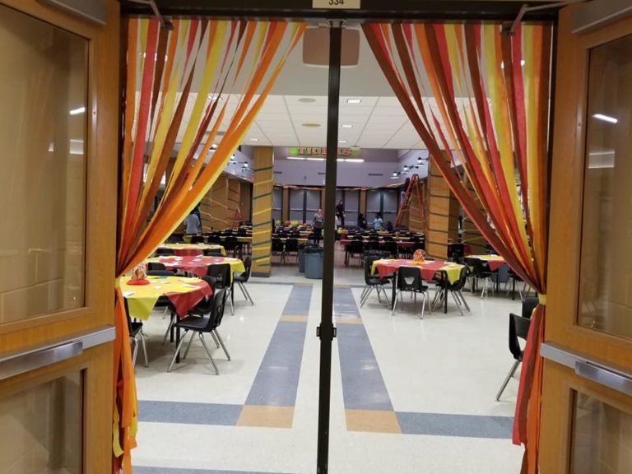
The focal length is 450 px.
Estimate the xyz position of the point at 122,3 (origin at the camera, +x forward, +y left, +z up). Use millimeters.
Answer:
(2338, 1006, 1210)

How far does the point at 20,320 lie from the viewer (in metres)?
1.95

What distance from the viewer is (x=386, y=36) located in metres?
2.57

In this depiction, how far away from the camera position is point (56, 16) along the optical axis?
6.63ft

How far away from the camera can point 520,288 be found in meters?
10.1

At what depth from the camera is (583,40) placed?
2121mm

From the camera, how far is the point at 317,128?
28.6 feet

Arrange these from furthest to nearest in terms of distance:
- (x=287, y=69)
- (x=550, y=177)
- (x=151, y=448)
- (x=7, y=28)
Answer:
(x=287, y=69)
(x=151, y=448)
(x=550, y=177)
(x=7, y=28)

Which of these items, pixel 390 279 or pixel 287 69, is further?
pixel 390 279

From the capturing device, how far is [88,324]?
2.21 m

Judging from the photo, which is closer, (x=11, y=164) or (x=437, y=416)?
(x=11, y=164)

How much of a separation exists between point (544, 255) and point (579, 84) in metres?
0.86

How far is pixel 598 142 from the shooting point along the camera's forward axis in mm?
2188

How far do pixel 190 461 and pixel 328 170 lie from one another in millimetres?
2060

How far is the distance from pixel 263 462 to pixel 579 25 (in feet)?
9.87

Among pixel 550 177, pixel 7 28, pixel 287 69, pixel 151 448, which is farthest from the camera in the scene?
pixel 287 69

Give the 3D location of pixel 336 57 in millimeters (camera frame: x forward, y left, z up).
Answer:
(2412, -108, 963)

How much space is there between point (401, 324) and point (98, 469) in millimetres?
4980

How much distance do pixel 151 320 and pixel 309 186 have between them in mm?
18080

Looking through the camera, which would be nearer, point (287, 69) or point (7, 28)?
point (7, 28)

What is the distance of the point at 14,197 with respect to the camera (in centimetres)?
212

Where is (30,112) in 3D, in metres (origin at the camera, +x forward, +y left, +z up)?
(2.15, 1.36, 0.60)

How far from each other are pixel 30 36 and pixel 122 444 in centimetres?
213
